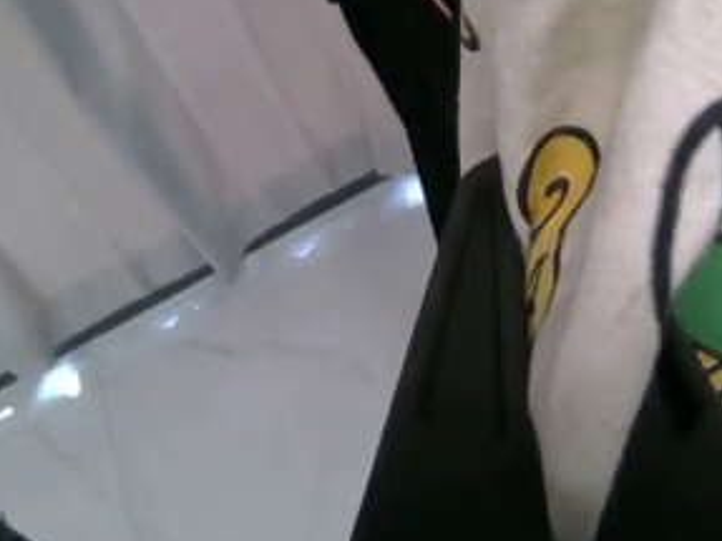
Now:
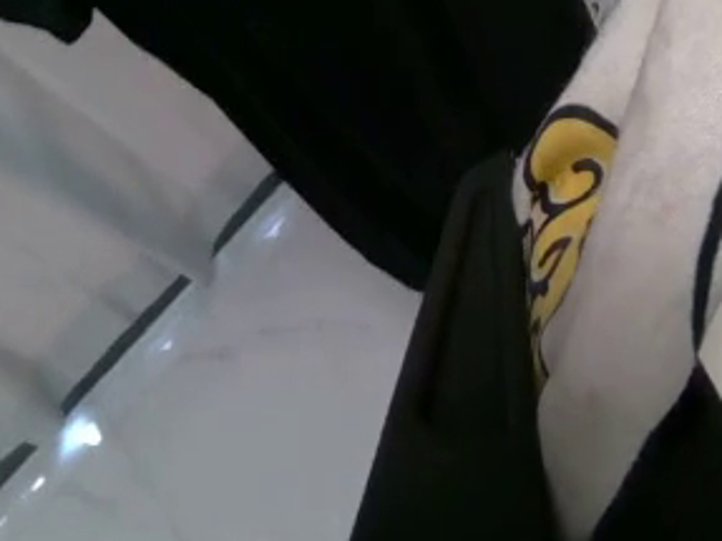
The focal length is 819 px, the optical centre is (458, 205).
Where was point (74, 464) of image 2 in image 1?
[48, 408]
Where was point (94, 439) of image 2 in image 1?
[73, 390]
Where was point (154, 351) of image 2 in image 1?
[158, 326]
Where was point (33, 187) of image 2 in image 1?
[111, 143]
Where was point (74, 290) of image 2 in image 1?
[107, 246]
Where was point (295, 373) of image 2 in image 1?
[288, 392]
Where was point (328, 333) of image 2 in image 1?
[330, 365]
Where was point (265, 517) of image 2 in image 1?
[219, 519]
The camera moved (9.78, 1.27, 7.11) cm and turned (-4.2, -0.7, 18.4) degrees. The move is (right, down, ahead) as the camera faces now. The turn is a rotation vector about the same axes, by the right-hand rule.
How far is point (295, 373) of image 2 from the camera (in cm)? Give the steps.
In image 1: (288, 392)
Lens distortion: small
With the camera's turn undone = (288, 392) rotated by (4.2, 0.7, -18.4) degrees = (358, 372)
Shift in x = 358 - 295 = 63 px
Pixels from centre = 358 - 458 = -100 px
Depth = (focal length * move right - pixels from centre * move ahead) / shift = (819 * 9.78 - (-100) * 7.11) / 63 = (8009.82 - (-711)) / 63 = 8720.82 / 63 = 138.4 cm
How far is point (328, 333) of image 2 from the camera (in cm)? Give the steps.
In image 1: (330, 365)
Lens distortion: small
With the camera's turn undone = (330, 365) rotated by (4.2, 0.7, -18.4) degrees = (388, 334)
Shift in x = 388 - 328 = 60 px
Pixels from centre = 388 - 458 = -70 px
Depth = (focal length * move right - pixels from centre * move ahead) / shift = (819 * 9.78 - (-70) * 7.11) / 60 = (8009.82 - (-497.7)) / 60 = 8507.52 / 60 = 141.8 cm
